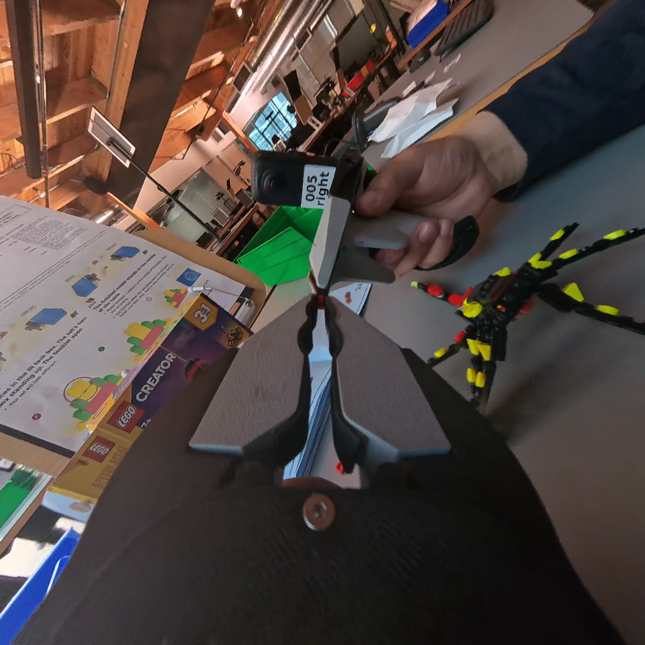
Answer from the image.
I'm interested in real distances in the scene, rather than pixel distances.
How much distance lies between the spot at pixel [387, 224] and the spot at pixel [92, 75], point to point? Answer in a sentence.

Measured in 3D, the distance from the spot at pixel [387, 224] to the spot at pixel [92, 75] is 6.23 meters.

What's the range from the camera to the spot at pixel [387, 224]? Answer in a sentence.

Measured from the camera, the spot at pixel [387, 224] is 0.19 meters away.

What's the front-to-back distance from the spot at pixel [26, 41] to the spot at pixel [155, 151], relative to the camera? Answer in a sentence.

From the camera, the spot at pixel [155, 151] is more distant than the spot at pixel [26, 41] by 2.20 meters.

